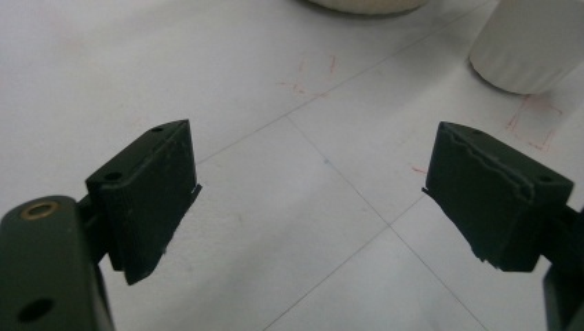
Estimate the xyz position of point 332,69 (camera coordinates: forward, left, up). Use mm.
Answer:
(218, -29, 70)

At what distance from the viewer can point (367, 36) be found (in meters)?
0.238

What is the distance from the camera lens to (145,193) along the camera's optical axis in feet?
0.241

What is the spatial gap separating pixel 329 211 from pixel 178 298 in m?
0.085

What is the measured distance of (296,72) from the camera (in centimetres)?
21.5

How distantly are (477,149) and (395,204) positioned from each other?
92 millimetres

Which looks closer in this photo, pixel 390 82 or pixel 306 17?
pixel 390 82

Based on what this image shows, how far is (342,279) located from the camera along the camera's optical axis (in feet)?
0.472

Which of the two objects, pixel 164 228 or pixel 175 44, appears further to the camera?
pixel 175 44

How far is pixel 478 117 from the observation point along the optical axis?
20.0 centimetres

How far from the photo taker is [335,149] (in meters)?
0.182

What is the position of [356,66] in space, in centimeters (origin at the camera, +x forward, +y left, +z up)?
(22.0, -4.7, 7.3)

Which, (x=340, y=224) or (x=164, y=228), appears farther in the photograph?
(x=340, y=224)

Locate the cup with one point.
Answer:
[529, 42]

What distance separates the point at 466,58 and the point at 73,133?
0.915ft

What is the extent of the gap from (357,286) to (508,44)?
0.176 metres

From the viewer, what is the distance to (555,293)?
0.061m

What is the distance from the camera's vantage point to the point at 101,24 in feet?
0.769
